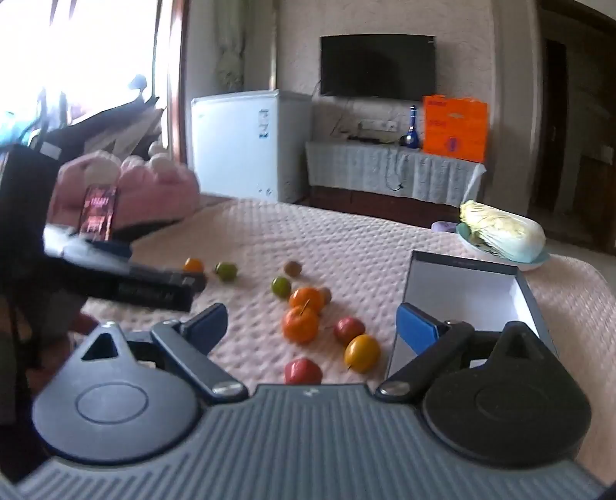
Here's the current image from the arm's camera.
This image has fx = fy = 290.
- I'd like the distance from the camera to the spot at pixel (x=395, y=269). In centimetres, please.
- 43 centimeters
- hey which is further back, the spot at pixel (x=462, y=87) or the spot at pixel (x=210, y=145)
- The spot at pixel (x=210, y=145)
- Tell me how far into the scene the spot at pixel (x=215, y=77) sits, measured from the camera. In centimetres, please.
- 227 centimeters
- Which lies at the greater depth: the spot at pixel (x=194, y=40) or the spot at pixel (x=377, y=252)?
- The spot at pixel (x=194, y=40)
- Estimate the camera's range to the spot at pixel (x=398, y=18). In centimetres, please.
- 166 centimeters
